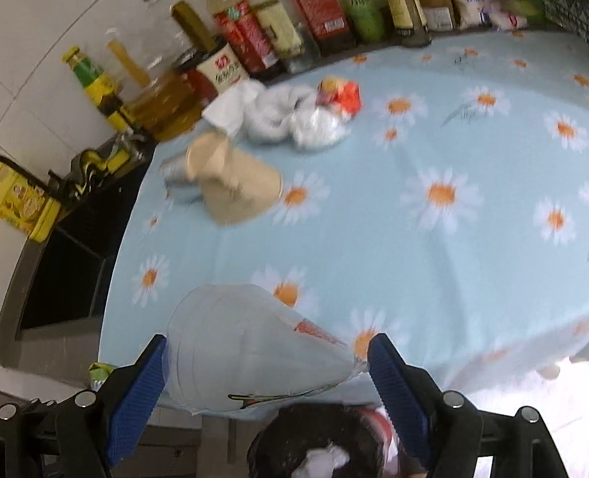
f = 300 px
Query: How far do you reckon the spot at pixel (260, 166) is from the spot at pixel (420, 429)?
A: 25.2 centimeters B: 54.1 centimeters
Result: A: 25.2 centimeters
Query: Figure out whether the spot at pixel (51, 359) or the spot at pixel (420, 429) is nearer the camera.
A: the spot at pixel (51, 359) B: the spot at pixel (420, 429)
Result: B: the spot at pixel (420, 429)
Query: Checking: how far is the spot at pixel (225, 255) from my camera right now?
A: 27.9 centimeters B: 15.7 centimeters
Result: A: 27.9 centimeters
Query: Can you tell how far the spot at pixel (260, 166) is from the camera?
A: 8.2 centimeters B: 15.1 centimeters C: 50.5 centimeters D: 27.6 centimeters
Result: D: 27.6 centimeters
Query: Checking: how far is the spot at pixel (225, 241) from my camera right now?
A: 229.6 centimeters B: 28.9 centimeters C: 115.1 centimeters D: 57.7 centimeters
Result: B: 28.9 centimeters
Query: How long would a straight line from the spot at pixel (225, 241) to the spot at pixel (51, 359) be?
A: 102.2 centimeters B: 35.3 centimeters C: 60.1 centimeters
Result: B: 35.3 centimeters
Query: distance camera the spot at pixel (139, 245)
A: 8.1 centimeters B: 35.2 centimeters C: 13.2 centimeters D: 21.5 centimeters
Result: B: 35.2 centimeters
